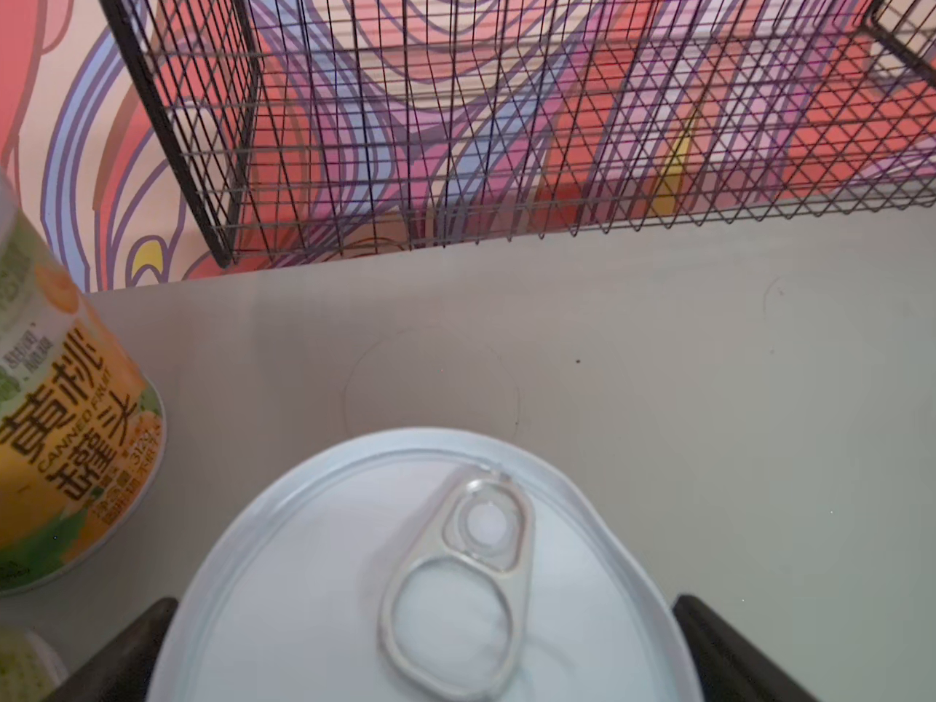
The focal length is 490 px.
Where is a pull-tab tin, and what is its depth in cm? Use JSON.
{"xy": [480, 529], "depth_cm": 8.2}
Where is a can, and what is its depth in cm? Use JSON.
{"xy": [340, 678], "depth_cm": 7.3}
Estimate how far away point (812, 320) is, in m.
0.184
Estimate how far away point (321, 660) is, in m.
0.074
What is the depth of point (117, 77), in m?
0.303
